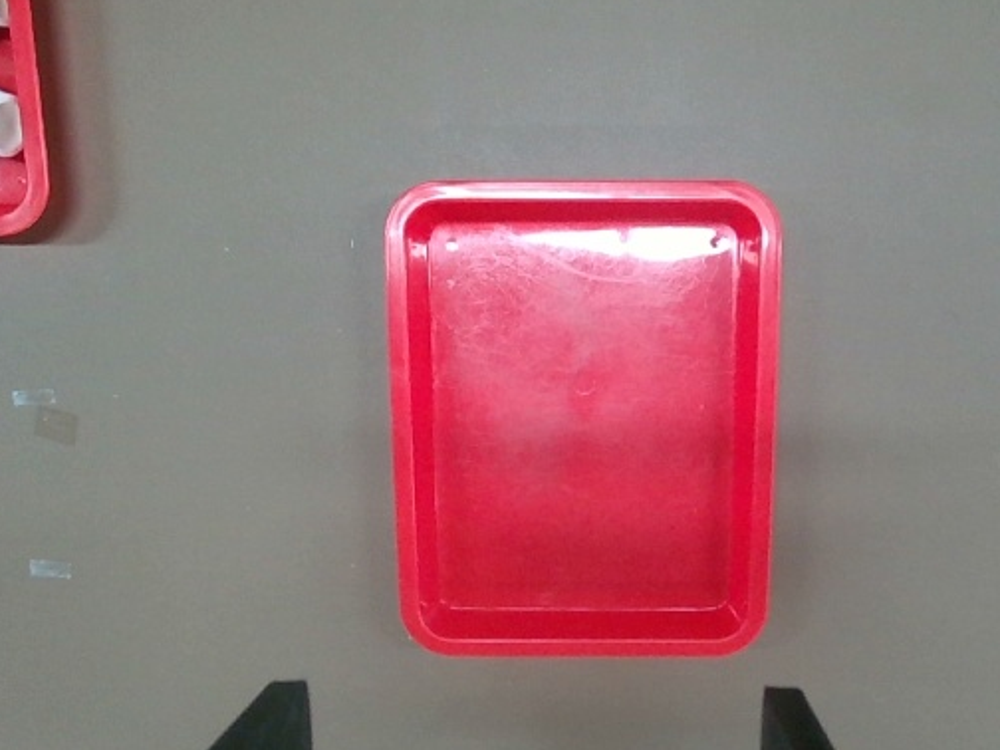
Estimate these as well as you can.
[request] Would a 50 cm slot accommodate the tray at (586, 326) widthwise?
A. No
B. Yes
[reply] B
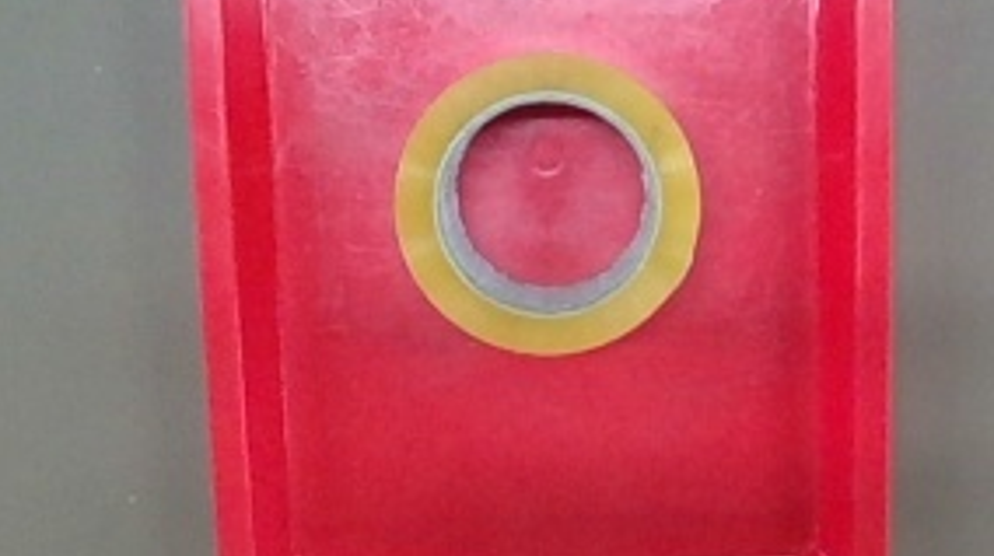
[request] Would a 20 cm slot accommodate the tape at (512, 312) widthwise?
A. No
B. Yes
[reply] B
